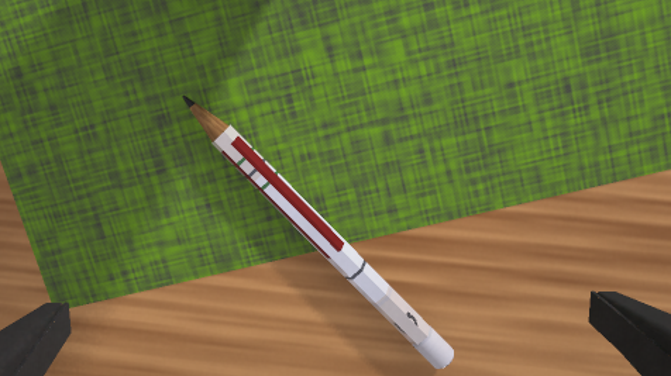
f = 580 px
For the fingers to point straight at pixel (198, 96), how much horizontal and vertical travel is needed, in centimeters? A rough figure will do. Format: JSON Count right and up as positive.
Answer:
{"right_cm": -4, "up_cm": 3}
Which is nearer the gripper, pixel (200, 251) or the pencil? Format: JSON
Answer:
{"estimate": "pencil"}
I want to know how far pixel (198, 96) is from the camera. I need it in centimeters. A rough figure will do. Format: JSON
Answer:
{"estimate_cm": 22}
